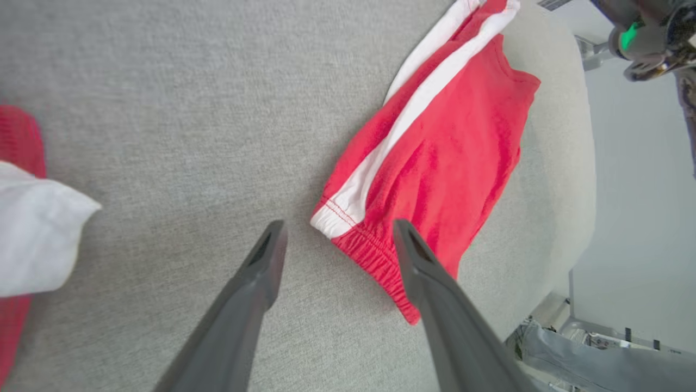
Comparing how far the spot at pixel column 173, row 173 and the garment @ column 451, row 164 are from the camera, the farther is the garment @ column 451, row 164.
Measured from the camera, the spot at pixel column 545, row 54 is 38.2 cm away.
The photo places the spot at pixel column 582, row 290 at a depth of 117.7 cm.
Looking at the spot at pixel column 319, row 306 and the spot at pixel column 507, row 117, the one further back is the spot at pixel column 507, row 117.
The z-distance from the camera to the spot at pixel column 163, row 132 is 13.5 cm.
In camera coordinates, the spot at pixel column 257, row 170 has a depth of 15.9 cm.
Measured in 3D, the distance from the spot at pixel column 319, row 306 to the garment @ column 451, row 164 is 16.0 cm.
